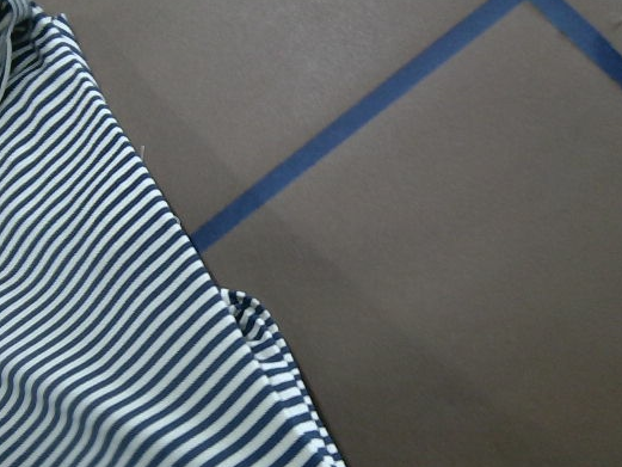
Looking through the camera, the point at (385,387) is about 20.2 centimeters away.
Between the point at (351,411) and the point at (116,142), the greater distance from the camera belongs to the point at (116,142).
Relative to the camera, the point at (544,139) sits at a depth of 20.8 centimeters.
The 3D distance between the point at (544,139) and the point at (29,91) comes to 22.3 centimeters.
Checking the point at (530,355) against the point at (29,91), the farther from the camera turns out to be the point at (29,91).
